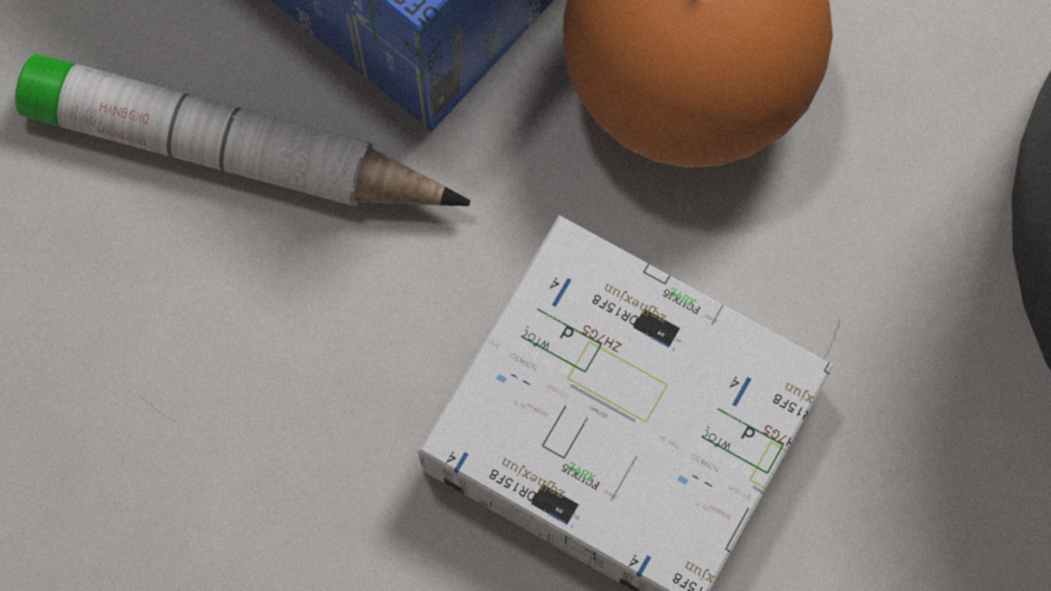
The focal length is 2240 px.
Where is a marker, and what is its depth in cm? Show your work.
Pixel: (219, 135)
Opposite edges: (17, 81), (470, 203)
Span in the image = sqrt((470 - 17)^2 + (203 - 81)^2) = 469 px
True span ≈ 13.4 cm
Distance from the camera = focal length * true span / span in the image = 2240 * 13.4 / 469 = 64.0 cm
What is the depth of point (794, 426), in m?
0.603
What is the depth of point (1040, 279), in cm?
61.7
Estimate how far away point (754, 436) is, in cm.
60.2
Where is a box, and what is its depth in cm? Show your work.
Pixel: (623, 414)
Opposite edges: (484, 340), (762, 494)
Span in the image = sqrt((762 - 484)^2 + (494 - 340)^2) = 318 px
True span ≈ 8.6 cm
Distance from the camera = focal length * true span / span in the image = 2240 * 8.6 / 318 = 60.6 cm
